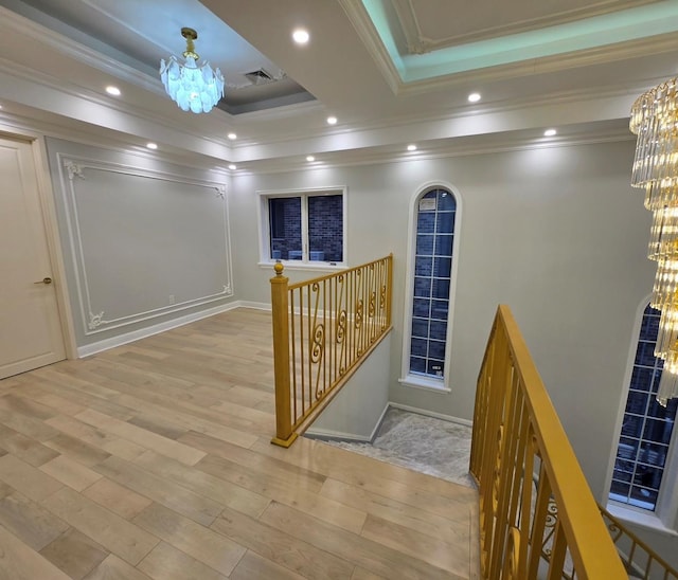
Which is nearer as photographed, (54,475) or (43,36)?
(54,475)

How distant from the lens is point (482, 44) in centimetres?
267

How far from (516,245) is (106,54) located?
467 cm

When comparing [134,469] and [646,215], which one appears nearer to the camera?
[134,469]

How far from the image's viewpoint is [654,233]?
2.07 metres

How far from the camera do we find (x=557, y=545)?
55 centimetres

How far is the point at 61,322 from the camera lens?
328 cm

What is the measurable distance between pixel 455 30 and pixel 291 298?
8.37ft

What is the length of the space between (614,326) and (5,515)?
5.30m

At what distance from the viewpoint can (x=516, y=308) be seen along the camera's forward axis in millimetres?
3930

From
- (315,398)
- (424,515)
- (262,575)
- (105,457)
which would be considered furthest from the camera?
(315,398)

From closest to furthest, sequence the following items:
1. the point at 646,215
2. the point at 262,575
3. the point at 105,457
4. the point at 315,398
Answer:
the point at 262,575 → the point at 105,457 → the point at 315,398 → the point at 646,215

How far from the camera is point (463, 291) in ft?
13.7

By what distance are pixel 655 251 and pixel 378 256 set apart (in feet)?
9.53

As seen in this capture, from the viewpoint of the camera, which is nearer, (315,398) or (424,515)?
(424,515)

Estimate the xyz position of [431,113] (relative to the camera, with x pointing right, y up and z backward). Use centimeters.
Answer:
(102, 195, -338)

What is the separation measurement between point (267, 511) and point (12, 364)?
123 inches

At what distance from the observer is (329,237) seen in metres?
4.92

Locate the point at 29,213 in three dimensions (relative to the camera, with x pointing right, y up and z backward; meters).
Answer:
(-3.02, 0.75, -2.99)

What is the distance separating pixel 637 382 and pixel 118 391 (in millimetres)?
5571

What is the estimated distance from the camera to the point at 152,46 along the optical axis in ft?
9.14

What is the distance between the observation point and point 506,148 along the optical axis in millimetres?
3660

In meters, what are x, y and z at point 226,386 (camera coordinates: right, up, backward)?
(-1.04, -0.90, -2.83)
